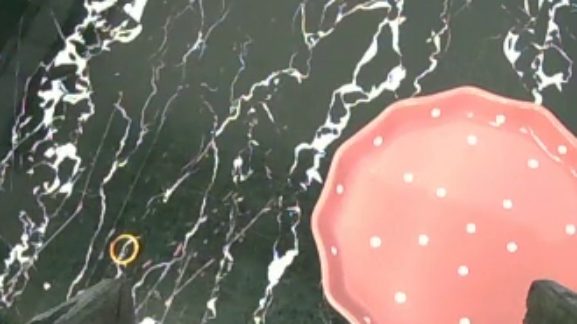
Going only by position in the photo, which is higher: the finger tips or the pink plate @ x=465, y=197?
The pink plate @ x=465, y=197 is higher in the photo.
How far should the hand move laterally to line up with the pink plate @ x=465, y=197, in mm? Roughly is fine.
It's 91 millimeters to the right.
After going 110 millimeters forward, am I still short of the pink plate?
yes
